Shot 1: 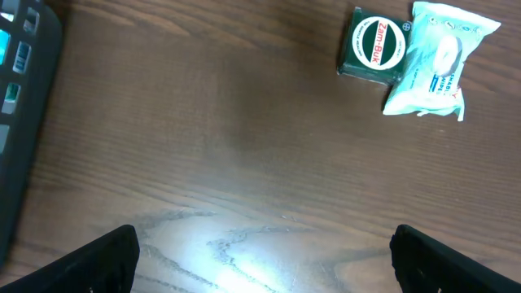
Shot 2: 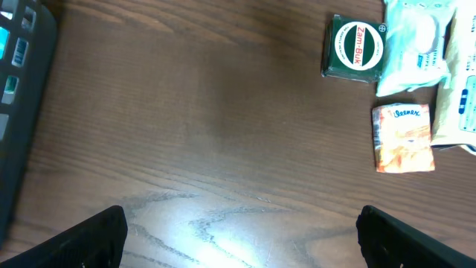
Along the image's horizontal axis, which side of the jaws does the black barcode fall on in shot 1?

Left.

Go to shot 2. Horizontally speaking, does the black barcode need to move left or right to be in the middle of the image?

Right.

